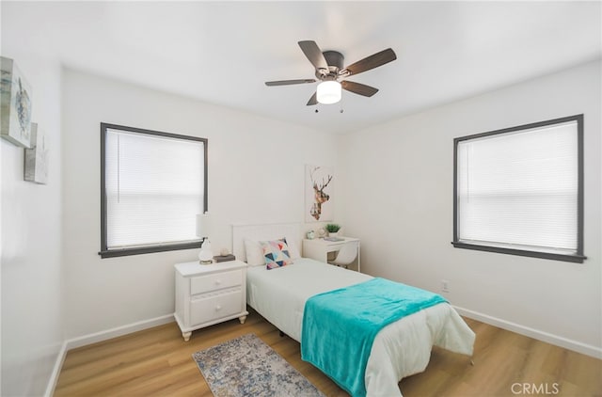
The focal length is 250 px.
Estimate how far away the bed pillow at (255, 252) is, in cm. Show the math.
Edges: (254, 239), (254, 266)
Real size ≈ 35.7 cm
Size in pixels = 266 − 239 = 27 px
Depth = focal length × real size / size in pixels = 250 × 35.7 / 27 = 330.6 cm
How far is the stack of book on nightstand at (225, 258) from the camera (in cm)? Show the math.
Edges: (213, 259), (235, 256)
Real size ≈ 26.1 cm
Size in pixels = √((235 − 213)² + (259 − 256)²) = 22 px
Depth = focal length × real size / size in pixels = 250 × 26.1 / 22 = 296.6 cm
